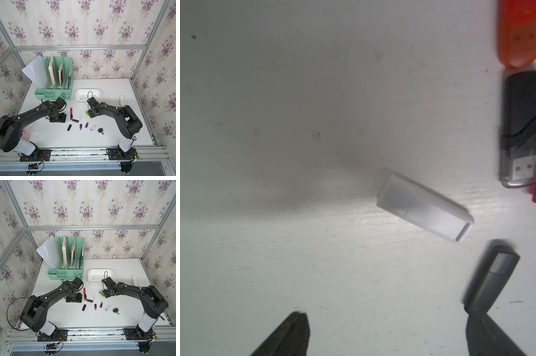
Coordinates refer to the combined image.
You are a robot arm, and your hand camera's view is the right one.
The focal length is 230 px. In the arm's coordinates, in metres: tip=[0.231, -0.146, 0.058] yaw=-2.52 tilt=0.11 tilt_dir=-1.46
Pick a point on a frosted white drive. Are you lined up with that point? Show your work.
Frosted white drive: at (425, 209)
Going straight down, the gripper lands at: (386, 248)
Offset right in the image ≈ 0.021 m
Offset up in the image ≈ 0.028 m
Image right, in the arm's axes = (cos(yaw), sin(yaw)) = (cos(-2.52), sin(-2.52)) = (-0.813, -0.582)
Image up, in the arm's axes = (-sin(yaw), cos(yaw)) = (0.582, -0.813)
Move = offset right × image right + offset up × image up = 0.021 × (-0.813, -0.582) + 0.028 × (0.582, -0.813) = (-0.001, -0.035) m
Target = tip + move = (0.231, -0.146) + (-0.001, -0.035) = (0.230, -0.181) m
Length of the move = √((-0.001)² + (-0.035)²) = 0.035 m
Lined up (within 0.02 m)? 0.035 ≥ 0.02, so no
